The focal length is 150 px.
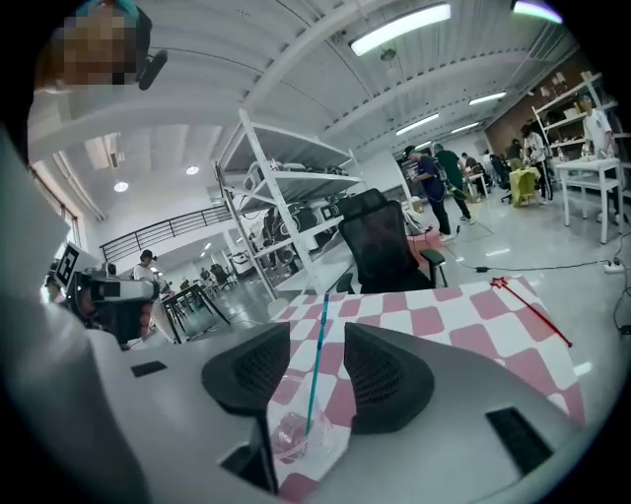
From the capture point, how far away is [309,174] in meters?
1.121

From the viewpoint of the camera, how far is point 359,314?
39.1 cm

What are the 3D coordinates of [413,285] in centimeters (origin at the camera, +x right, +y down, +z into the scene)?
(64.3, 23.3, 85.3)

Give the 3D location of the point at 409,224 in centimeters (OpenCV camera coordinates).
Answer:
(96.0, -25.9, 134.8)

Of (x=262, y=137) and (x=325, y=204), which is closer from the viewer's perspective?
(x=262, y=137)

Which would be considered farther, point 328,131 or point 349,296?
point 328,131

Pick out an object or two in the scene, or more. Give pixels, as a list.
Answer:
- stick (314,385)
- cup (291,437)

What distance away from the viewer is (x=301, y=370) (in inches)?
11.21

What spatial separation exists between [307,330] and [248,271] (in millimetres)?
6150

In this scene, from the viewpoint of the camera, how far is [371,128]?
3178 millimetres

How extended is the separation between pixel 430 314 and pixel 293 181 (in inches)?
44.37

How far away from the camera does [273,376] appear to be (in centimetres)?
7.3

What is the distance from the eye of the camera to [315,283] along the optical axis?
0.915 m

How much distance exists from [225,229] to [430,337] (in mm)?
7523

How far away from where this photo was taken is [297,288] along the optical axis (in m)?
1.153

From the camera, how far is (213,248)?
614.5cm

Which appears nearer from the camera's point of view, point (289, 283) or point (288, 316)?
point (288, 316)

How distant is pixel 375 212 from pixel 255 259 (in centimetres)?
107.0
